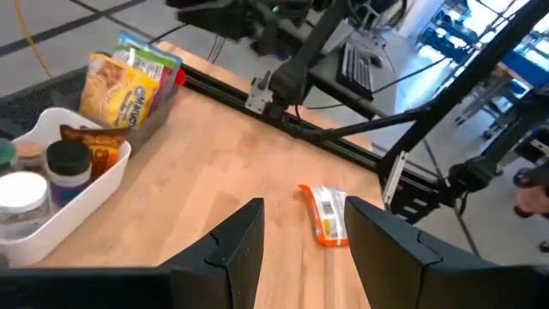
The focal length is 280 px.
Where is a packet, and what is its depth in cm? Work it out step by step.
Location: (327, 197)
Endpoints: (322, 187), (324, 245)
Apparent span = sqrt((324 - 322)**2 + (245 - 187)**2) = 58 px
True span ~ 12.6 cm
Depth = focal length * true span / apparent span = 280 * 12.6 / 58 = 60.8 cm
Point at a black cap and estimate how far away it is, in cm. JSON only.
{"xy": [67, 153], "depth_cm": 33.6}
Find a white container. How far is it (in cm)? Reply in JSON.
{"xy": [26, 250], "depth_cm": 30.5}
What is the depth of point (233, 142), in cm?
66.0
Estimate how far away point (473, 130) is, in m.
4.402
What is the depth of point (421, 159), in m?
3.059
